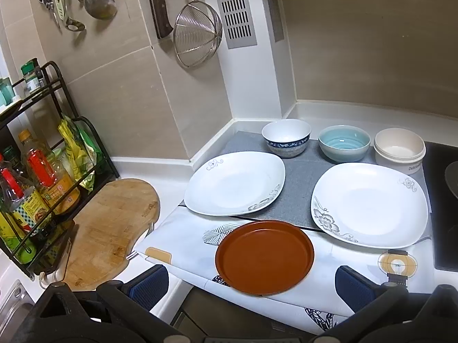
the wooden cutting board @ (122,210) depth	555 mm
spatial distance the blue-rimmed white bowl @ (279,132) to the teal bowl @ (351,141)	187 mm
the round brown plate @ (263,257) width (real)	154 mm
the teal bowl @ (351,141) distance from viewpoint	584 mm
